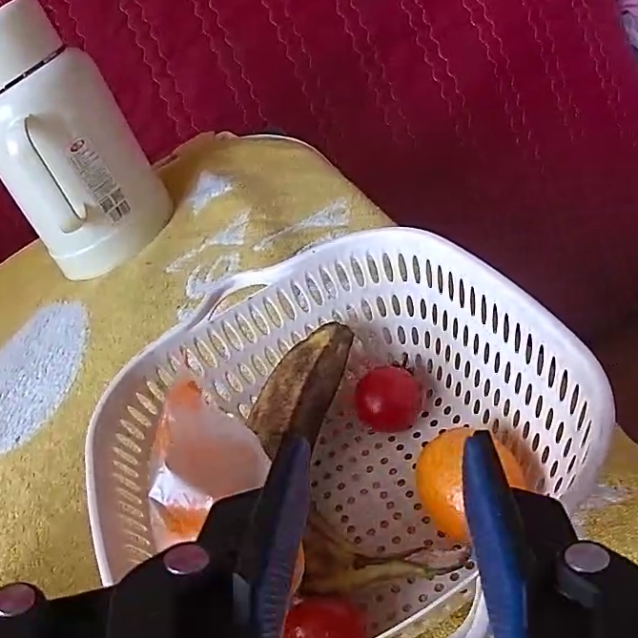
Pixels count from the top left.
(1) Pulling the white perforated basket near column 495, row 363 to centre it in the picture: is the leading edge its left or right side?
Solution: left
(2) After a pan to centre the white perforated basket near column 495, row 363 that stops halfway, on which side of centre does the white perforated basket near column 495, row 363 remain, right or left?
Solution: right
